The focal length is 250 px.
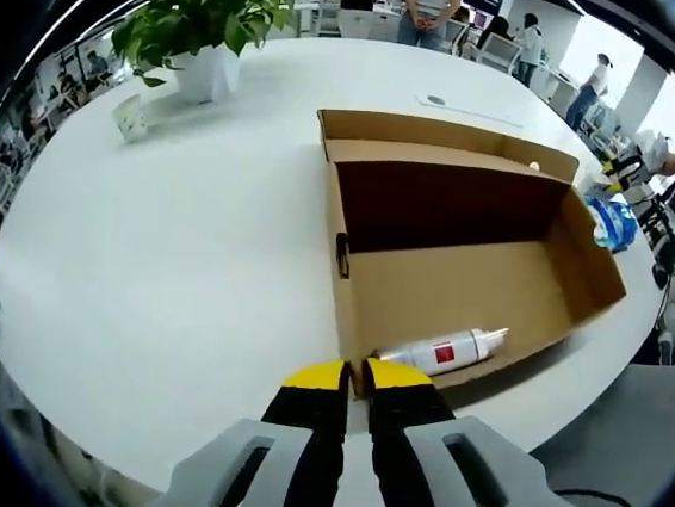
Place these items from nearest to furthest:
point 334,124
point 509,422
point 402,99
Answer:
point 509,422
point 334,124
point 402,99

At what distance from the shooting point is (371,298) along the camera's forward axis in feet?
0.703

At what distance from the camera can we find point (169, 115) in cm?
38.4

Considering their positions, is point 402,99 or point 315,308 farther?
point 402,99

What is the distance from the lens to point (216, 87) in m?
0.378

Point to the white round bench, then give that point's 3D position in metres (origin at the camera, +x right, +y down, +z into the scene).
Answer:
[171,240], at (-0.187, -0.014, 0.238)

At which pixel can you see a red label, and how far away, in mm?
(439, 351), 167 mm

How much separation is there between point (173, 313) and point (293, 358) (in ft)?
0.411

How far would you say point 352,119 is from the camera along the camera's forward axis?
11.28 inches

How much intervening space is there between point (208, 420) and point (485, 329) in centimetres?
26.2

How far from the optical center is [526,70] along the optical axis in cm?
194.2

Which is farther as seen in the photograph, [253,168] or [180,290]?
[253,168]

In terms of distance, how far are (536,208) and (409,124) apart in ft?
0.642

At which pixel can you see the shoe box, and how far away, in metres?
[469,252], 0.243 metres

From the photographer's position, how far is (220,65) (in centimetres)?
33.7

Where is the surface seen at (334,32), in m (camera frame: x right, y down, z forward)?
(-0.100, -2.451, 2.013)

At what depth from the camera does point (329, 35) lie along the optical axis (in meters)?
2.052

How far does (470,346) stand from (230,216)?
262 millimetres

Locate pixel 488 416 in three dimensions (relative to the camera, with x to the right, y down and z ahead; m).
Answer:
(0.131, 0.149, 0.161)

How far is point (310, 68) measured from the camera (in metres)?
0.487
